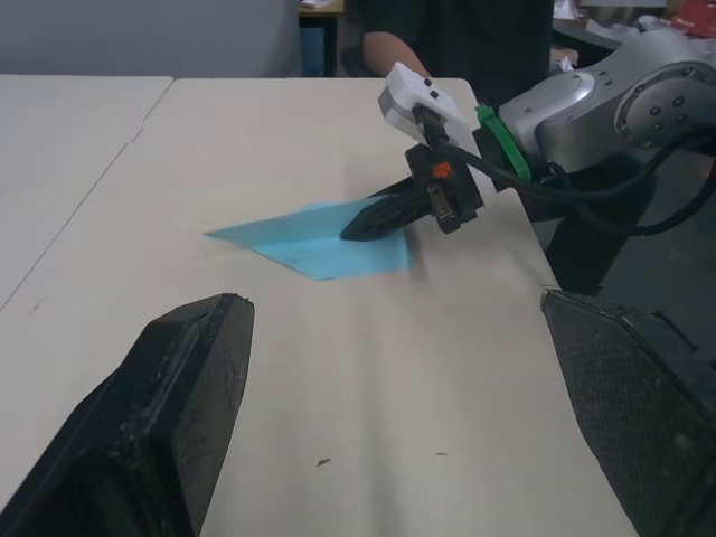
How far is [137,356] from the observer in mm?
66

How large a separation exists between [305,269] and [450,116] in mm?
141

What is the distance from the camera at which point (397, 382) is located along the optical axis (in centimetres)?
24.9

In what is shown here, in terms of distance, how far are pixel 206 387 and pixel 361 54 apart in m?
0.923

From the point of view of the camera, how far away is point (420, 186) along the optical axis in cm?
29.7

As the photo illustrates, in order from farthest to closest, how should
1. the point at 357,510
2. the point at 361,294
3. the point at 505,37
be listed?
the point at 505,37, the point at 361,294, the point at 357,510

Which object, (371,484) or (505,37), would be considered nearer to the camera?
(371,484)

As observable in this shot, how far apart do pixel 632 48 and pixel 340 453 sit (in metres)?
0.280

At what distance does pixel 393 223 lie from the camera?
317mm

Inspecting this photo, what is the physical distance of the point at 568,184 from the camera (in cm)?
27.2

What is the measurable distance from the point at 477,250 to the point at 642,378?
0.277 meters

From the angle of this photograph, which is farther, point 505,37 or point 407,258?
point 505,37

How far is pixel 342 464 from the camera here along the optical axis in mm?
216

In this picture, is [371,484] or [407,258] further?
[407,258]

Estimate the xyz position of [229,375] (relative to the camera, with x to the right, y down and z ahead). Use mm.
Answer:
(-24, 20, 81)

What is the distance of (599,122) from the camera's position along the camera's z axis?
25.9 centimetres

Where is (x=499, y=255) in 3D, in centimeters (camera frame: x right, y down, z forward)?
(10.7, -0.9, 33.4)

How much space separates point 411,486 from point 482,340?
102 millimetres

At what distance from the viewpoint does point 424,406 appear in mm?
238

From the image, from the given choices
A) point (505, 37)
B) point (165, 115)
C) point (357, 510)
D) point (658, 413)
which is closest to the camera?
point (658, 413)

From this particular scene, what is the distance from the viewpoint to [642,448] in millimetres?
66

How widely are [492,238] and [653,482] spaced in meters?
0.295

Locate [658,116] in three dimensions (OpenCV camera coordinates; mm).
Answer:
(172, -86, 249)
